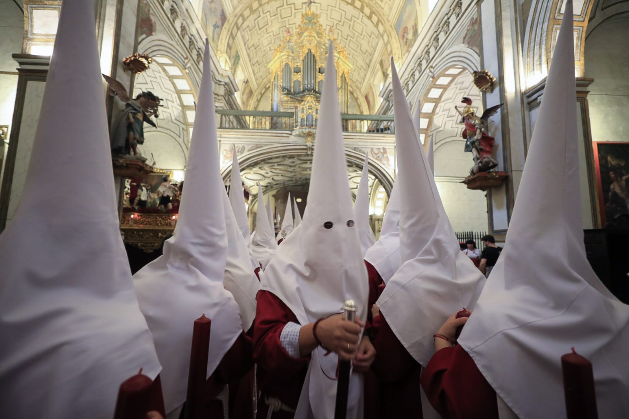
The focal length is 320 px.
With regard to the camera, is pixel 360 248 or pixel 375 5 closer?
pixel 360 248

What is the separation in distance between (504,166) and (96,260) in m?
6.86

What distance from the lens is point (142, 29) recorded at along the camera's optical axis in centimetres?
674

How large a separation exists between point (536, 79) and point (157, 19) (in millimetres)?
8122

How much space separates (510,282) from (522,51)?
23.0 ft

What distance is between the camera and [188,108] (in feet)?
33.3

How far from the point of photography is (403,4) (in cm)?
1177

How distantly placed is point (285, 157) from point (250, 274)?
9.84 metres

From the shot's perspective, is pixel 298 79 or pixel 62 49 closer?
pixel 62 49

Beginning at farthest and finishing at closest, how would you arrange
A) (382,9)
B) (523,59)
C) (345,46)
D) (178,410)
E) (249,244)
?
(345,46) > (382,9) > (523,59) > (249,244) > (178,410)

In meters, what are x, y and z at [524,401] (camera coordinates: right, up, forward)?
(0.59, -0.54, 0.90)

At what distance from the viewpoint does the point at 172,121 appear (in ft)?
34.5

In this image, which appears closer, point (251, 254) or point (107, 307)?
point (107, 307)

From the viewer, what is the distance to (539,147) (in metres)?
1.13

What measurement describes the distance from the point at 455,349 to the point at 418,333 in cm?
25

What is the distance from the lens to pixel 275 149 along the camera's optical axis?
10.9 m

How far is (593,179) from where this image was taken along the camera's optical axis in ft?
19.0

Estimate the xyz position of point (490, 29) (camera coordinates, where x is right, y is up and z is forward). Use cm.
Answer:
(367, 376, 672)

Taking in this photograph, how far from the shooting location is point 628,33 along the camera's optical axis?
7160 millimetres

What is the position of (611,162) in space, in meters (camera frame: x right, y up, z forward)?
(6.16, 0.97, 6.66)

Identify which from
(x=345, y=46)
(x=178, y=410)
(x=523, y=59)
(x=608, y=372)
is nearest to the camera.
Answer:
(x=608, y=372)

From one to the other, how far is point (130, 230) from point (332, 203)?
5341 millimetres

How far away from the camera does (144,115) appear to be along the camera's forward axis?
5977 mm
